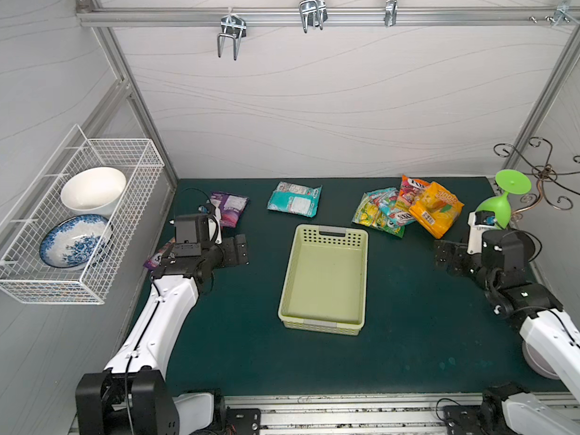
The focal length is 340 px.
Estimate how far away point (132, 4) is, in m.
0.821
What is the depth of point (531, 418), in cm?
58.6
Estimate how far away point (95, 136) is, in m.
0.793
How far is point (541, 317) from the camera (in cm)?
53.3
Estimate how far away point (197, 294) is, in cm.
59.2
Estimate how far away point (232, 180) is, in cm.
123.4
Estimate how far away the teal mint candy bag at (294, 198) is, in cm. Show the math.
Actual span ≈ 17.1 cm
Edges: (270, 194), (319, 202)
Span in pixels = √((319 - 270)² + (202 - 194)²) = 50 px
Depth = focal length × actual span / span in pixels = 340 × 17.1 / 50 = 116.3 cm
